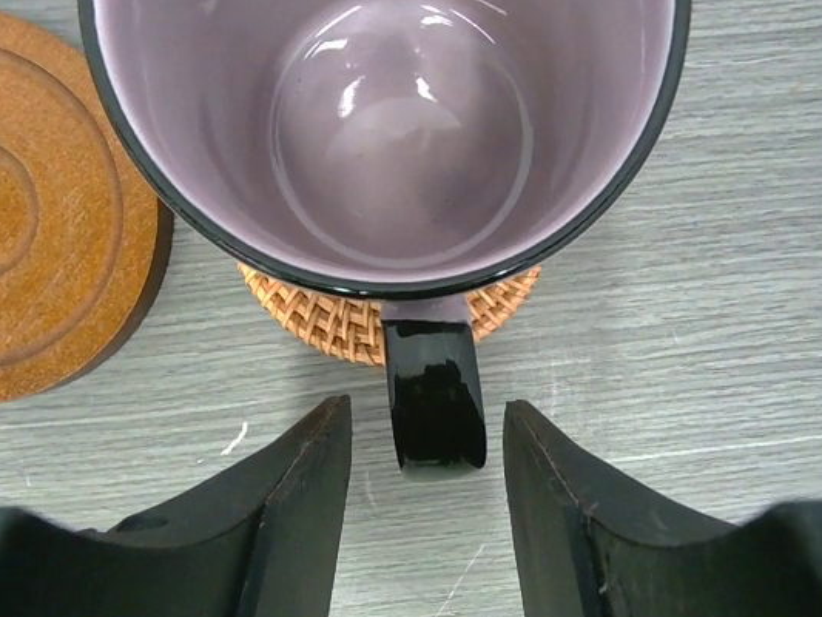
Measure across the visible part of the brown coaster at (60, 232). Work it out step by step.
True size: about 9.4 cm
Edges: (60, 40), (60, 381)
Size in pixels = 381 - 40 = 341 px
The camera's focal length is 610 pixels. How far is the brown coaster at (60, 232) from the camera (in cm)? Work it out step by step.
Distance from the camera = focal length * true size / size in pixels = 610 * 9.4 / 341 = 16.8 cm
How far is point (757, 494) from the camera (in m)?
0.19
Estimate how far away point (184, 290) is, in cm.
18.0
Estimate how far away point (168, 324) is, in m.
0.18
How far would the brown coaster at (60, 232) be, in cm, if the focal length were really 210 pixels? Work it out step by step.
Distance from the camera = focal length * true size / size in pixels = 210 * 9.4 / 341 = 5.8 cm
